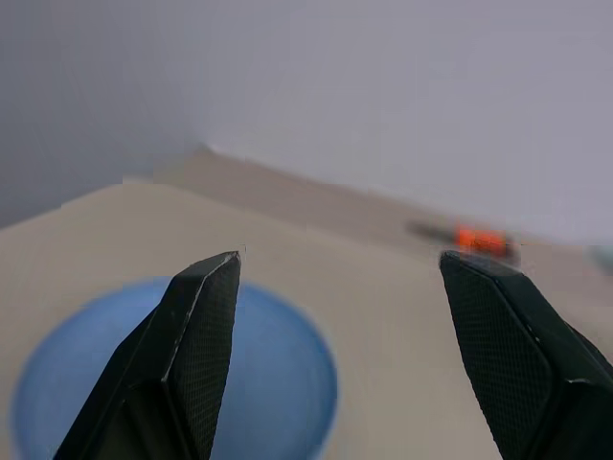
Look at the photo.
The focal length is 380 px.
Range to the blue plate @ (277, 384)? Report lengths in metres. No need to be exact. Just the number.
0.25
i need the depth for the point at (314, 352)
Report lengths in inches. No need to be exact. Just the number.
11
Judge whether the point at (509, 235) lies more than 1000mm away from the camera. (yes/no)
No
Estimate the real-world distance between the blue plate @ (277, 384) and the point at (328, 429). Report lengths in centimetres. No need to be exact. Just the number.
4
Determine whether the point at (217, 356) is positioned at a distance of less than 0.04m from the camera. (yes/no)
No
